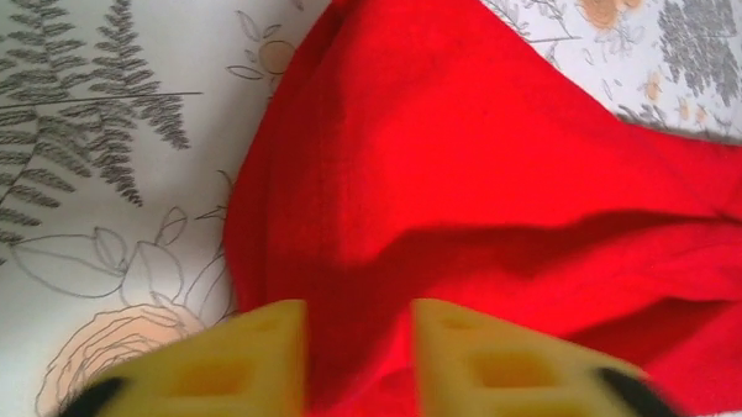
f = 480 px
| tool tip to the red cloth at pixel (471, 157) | 10.3 centimeters |
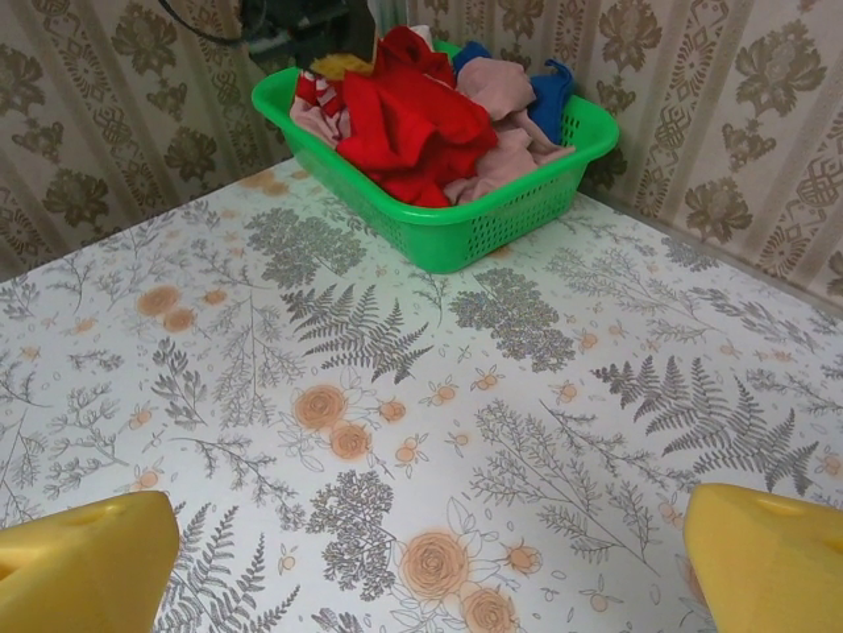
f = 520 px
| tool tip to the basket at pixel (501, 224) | 40.6 centimeters |
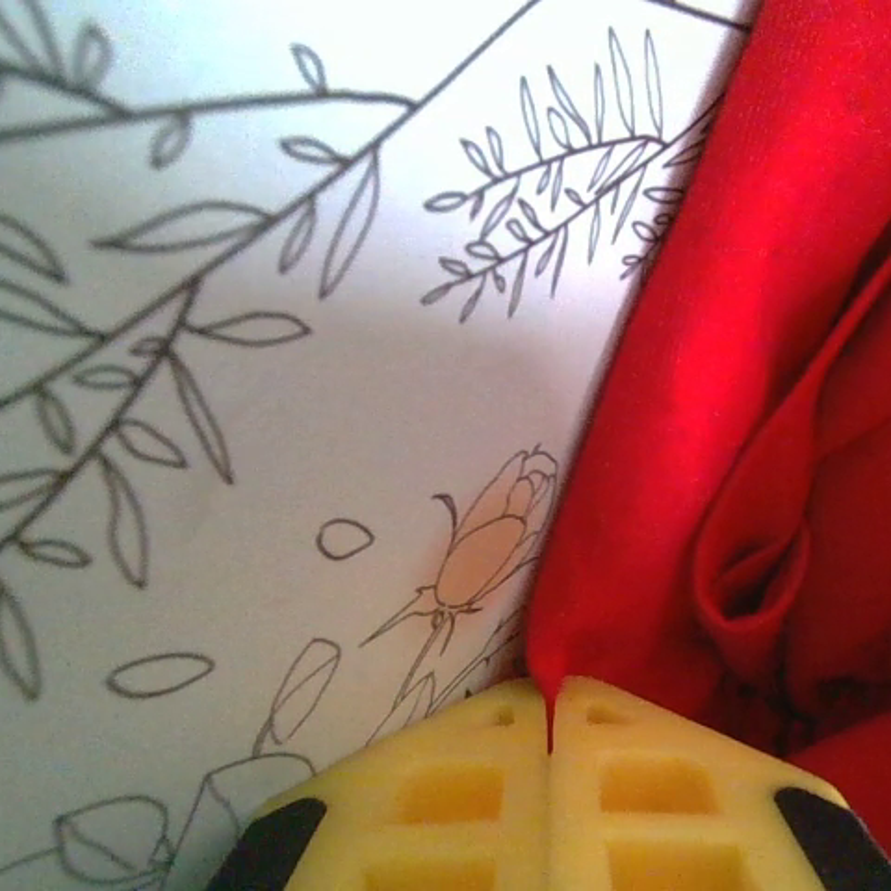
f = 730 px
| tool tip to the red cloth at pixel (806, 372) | 5.6 centimeters |
